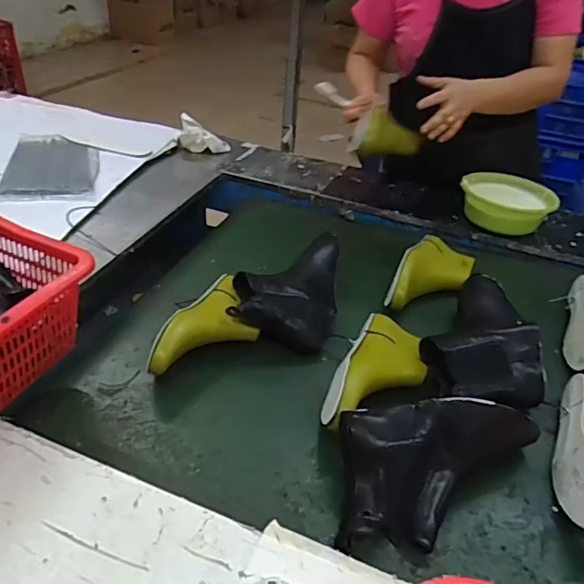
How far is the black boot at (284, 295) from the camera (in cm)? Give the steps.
Opposite edges: (317, 236), (317, 353)
Physical size ≈ 19.7 cm
Apparent size = 353 - 236 = 117 px
Focal length ≈ 510 px
Distance = focal length * physical size / apparent size = 510 * 19.7 / 117 = 85.9 cm
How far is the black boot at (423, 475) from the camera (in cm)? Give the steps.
Opposite edges: (338, 431), (540, 431)
Physical size ≈ 22.5 cm
Apparent size = 540 - 338 = 202 px
Distance = focal length * physical size / apparent size = 510 * 22.5 / 202 = 56.8 cm
